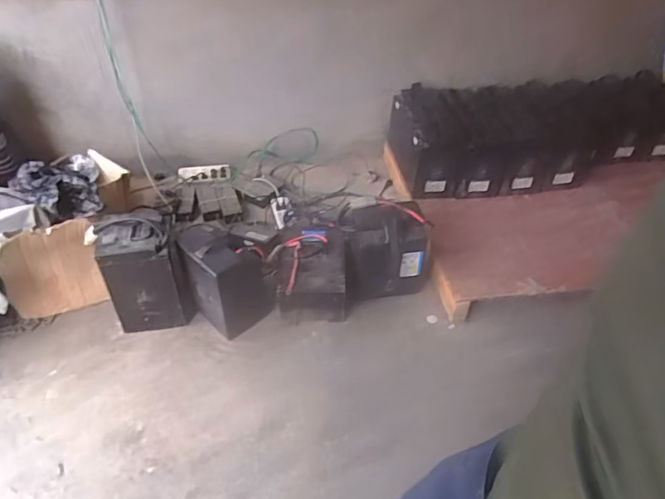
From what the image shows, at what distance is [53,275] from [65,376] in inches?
12.09

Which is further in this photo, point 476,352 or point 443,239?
point 443,239

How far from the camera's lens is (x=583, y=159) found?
201.3cm

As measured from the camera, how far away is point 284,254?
164.9 cm

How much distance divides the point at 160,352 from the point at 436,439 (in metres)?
0.845

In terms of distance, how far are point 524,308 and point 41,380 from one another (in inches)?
57.23

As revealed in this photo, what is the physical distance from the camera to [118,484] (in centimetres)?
125.3

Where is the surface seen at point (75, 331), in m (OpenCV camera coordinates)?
(-0.804, 0.258, 1.576)

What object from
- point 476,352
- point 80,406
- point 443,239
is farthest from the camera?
point 443,239

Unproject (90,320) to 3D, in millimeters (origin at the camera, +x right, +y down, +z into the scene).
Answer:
(-775, 227, 1613)

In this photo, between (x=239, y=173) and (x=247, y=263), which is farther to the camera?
(x=239, y=173)

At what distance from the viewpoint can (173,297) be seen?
1507 mm

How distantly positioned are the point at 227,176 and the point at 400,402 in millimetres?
1227

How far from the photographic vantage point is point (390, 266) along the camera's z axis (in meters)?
1.601

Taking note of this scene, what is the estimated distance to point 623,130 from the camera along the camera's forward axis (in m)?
2.091

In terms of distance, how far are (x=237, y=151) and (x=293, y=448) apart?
1.274 m

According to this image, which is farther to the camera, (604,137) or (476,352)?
(604,137)

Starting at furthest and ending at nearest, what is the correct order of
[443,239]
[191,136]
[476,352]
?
[191,136] > [443,239] > [476,352]

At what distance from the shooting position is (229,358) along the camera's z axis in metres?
1.527

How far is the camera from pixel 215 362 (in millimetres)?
1516

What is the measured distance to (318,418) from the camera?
1414 mm

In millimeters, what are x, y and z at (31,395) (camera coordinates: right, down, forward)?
(-839, 408, 1401)

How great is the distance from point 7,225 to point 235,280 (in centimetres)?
68.2
